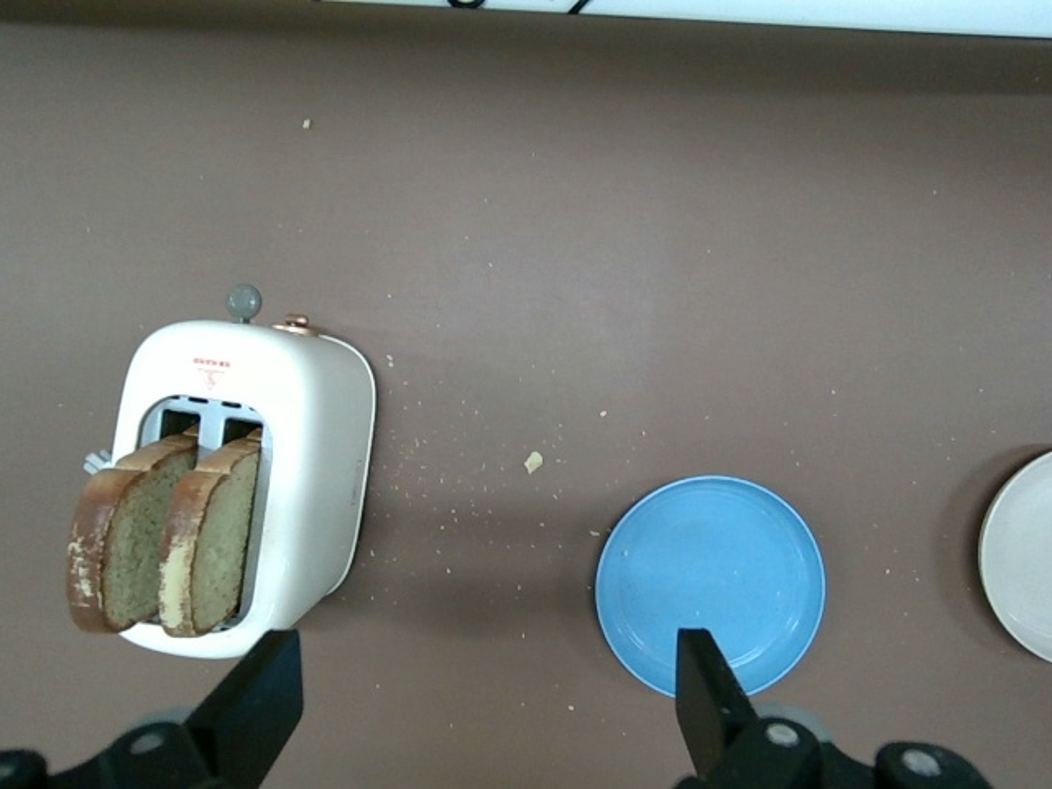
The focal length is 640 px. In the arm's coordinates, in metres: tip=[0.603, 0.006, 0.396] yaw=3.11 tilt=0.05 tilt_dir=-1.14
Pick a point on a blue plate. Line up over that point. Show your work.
Blue plate: pixel (714, 554)
Where the gripper would land: (530, 451)
Gap right in the picture ≈ 0.161 m
Gap up in the picture ≈ -0.095 m
Picture right, in the arm's axes = (cos(yaw), sin(yaw)) = (cos(3.11), sin(3.11)) = (-1.000, 0.032)
Picture up, in the arm's axes = (-sin(yaw), cos(yaw)) = (-0.032, -1.000)
Move = gap right · picture right + gap up · picture up = 0.161 · (-1.000, 0.032) + (-0.095) · (-0.032, -1.000) = (-0.158, 0.100) m
Goal = tip + move = (0.603, 0.006) + (-0.158, 0.100) = (0.445, 0.106) m
Length of the move = √((-0.158)² + 0.100²) = 0.187 m
Lined up to begin with (within 0.02 m)? 0.187 ≥ 0.02, so no
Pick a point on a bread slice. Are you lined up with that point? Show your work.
Bread slice: pixel (122, 508)
Where the gripper would land: (530, 451)
Gap right in the picture ≈ -0.218 m
Gap up in the picture ≈ -0.001 m
Picture right, in the arm's axes = (cos(yaw), sin(yaw)) = (cos(3.11), sin(3.11)) = (-1.000, 0.032)
Picture up, in the arm's axes = (-sin(yaw), cos(yaw)) = (-0.032, -1.000)
Move = gap right · picture right + gap up · picture up = -0.218 · (-1.000, 0.032) + (-0.001) · (-0.032, -1.000) = (0.218, -0.006) m
Goal = tip + move = (0.603, 0.006) + (0.218, -0.006) = (0.821, 0.000) m
Length of the move = √(0.218² + (-0.006)²) = 0.218 m
Lined up (within 0.02 m)? 0.218 ≥ 0.02, so no
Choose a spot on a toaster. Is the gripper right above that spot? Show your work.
Toaster: pixel (227, 378)
Where the gripper would land: (530, 451)
Gap right in the picture ≈ -0.188 m
Gap up in the picture ≈ 0.069 m
Picture right, in the arm's axes = (cos(yaw), sin(yaw)) = (cos(3.11), sin(3.11)) = (-1.000, 0.032)
Picture up, in the arm's axes = (-sin(yaw), cos(yaw)) = (-0.032, -1.000)
Move = gap right · picture right + gap up · picture up = -0.188 · (-1.000, 0.032) + 0.069 · (-0.032, -1.000) = (0.186, -0.075) m
Goal = tip + move = (0.603, 0.006) + (0.186, -0.075) = (0.789, -0.069) m
Length of the move = √(0.186² + (-0.075)²) = 0.201 m
Lined up (within 0.02 m)? 0.201 ≥ 0.02, so no
